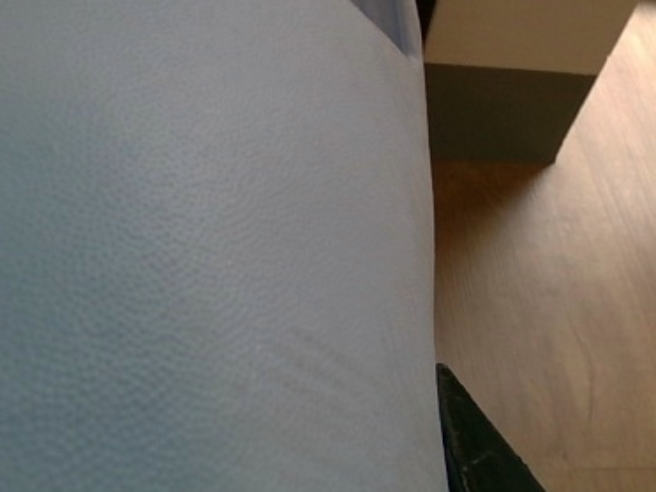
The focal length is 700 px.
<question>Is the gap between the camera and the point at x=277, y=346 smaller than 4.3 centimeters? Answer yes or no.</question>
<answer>No.</answer>
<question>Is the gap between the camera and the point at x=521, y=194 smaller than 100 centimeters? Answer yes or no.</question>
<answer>Yes.</answer>
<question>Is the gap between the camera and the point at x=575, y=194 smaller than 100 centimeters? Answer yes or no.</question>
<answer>Yes.</answer>
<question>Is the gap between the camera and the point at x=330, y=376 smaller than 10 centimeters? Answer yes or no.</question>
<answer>Yes.</answer>
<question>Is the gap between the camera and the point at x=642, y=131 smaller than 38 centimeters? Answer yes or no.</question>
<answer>No.</answer>
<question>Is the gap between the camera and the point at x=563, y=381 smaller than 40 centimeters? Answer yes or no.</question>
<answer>No.</answer>
